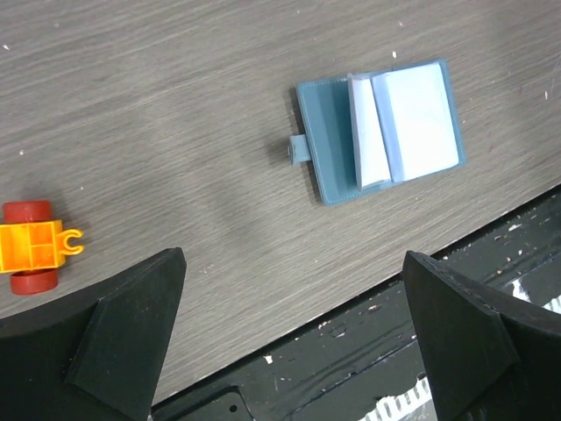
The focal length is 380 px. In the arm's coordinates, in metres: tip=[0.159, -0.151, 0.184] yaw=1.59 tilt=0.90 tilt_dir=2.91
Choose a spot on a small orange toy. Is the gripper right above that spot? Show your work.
Small orange toy: at (22, 247)
Going straight down, the gripper lands at: (234, 232)
Offset right in the image ≈ -0.143 m
Offset up in the image ≈ -0.006 m
Image right, in the arm's axes = (cos(yaw), sin(yaw)) = (cos(1.59), sin(1.59)) = (-0.019, 1.000)
Image up, in the arm's axes = (-sin(yaw), cos(yaw)) = (-1.000, -0.019)
Move = offset right × image right + offset up × image up = -0.143 × (-0.019, 1.000) + (-0.006) × (-1.000, -0.019) = (0.009, -0.143) m
New position = tip + move = (0.159, -0.151) + (0.009, -0.143) = (0.168, -0.294) m
Distance to move = √(0.009² + (-0.143)²) = 0.143 m
Lined up (within 0.02 m)? 0.143 ≥ 0.02, so no
